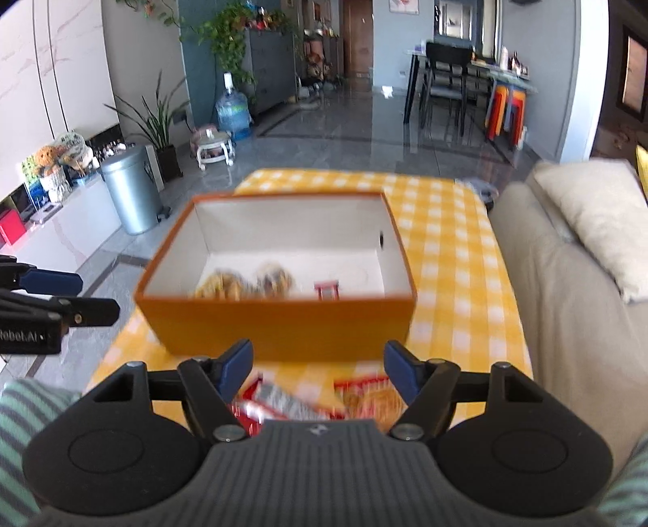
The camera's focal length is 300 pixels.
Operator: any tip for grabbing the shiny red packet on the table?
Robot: Pinch it gently by an edge so the wrapper doesn't tear or the contents get crushed.
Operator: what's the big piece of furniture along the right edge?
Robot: a beige sofa
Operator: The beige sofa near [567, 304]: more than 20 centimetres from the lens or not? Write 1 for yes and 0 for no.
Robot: 1
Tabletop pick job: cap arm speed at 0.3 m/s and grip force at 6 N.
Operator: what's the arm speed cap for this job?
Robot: 0.3 m/s
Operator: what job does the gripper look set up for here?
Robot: sorting packaged items with a box
